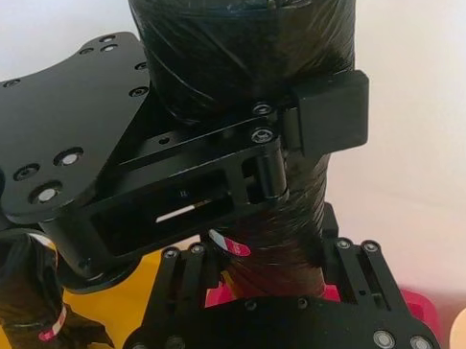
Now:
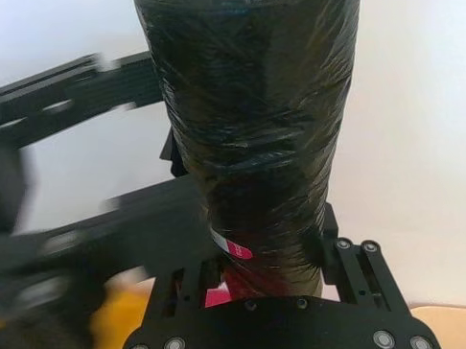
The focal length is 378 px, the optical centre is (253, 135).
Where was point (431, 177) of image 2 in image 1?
out of view
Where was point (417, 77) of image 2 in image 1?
out of view
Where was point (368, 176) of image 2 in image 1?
[459, 159]
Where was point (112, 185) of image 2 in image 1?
hidden
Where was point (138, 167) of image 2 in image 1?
hidden
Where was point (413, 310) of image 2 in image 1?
out of view
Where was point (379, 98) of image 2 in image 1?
out of view
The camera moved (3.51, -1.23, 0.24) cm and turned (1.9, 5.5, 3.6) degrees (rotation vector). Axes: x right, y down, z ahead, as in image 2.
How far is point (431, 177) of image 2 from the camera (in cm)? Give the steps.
In image 1: out of view, so can't triangulate
Depth ≈ 25.2 cm
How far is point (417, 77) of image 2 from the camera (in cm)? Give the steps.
In image 1: out of view, so can't triangulate
Depth ≈ 22.0 cm
